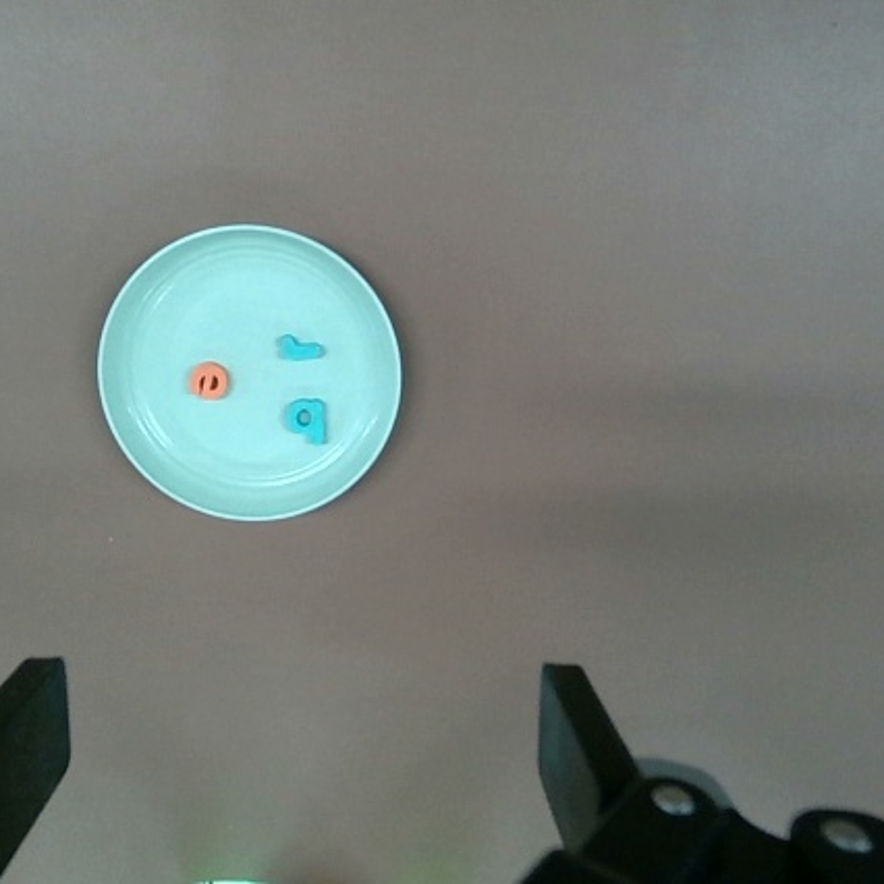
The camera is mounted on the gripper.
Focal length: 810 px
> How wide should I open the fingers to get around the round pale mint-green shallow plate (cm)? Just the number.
19.8
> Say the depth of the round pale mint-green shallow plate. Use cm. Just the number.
53.4
